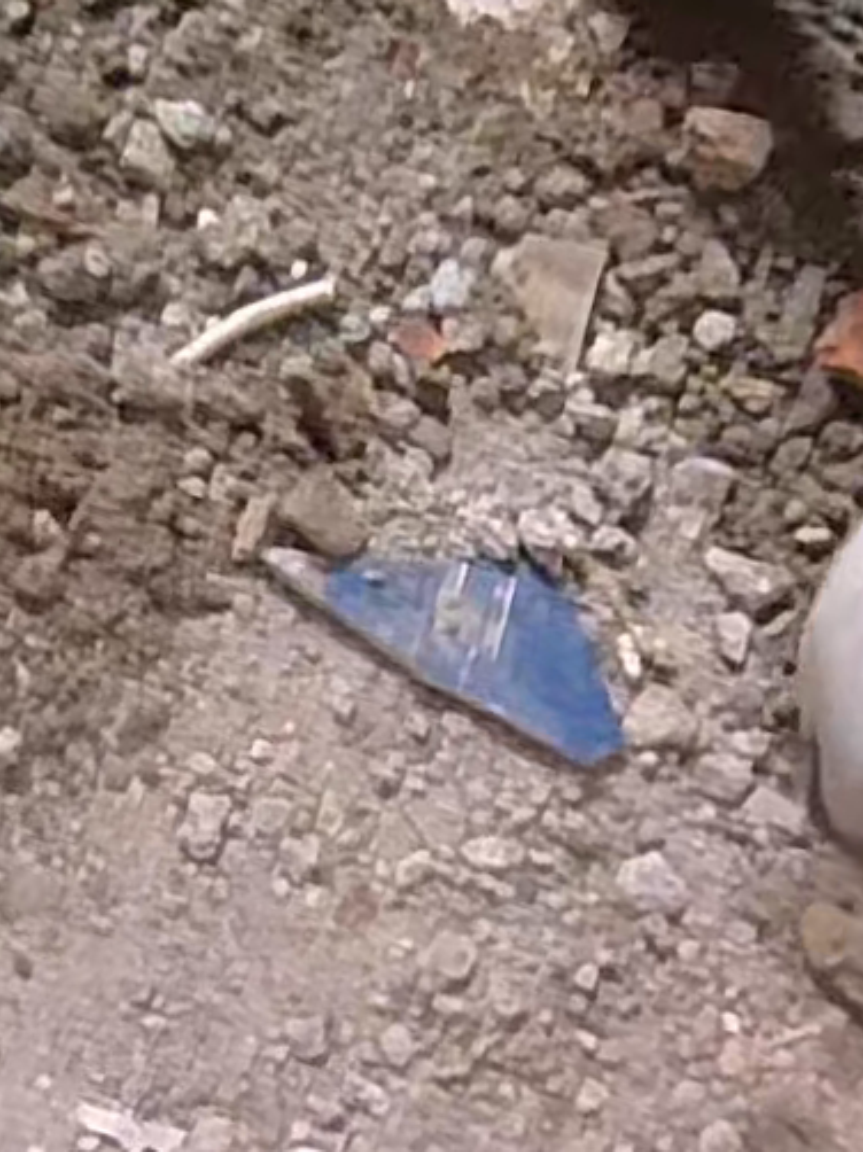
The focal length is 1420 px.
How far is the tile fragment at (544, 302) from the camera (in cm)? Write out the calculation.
Edges: (561, 237), (562, 371)
True size ≈ 5.6 cm
Size in pixels = sqrt((562 - 561)^2 + (371 - 237)^2) = 134 px
Distance = focal length * true size / size in pixels = 1420 * 5.6 / 134 = 59.3 cm
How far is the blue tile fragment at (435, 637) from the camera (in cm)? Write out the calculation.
Edges: (262, 554), (622, 744)
True size ≈ 15.5 cm
Size in pixels = sqrt((622 - 262)^2 + (744 - 554)^2) = 407 px
Distance = focal length * true size / size in pixels = 1420 * 15.5 / 407 = 54.1 cm
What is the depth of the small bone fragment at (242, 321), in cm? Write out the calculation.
Edges: (168, 359), (337, 282)
True size ≈ 7.6 cm
Size in pixels = sqrt((337 - 168)^2 + (359 - 282)^2) = 186 px
Distance = focal length * true size / size in pixels = 1420 * 7.6 / 186 = 58.0 cm
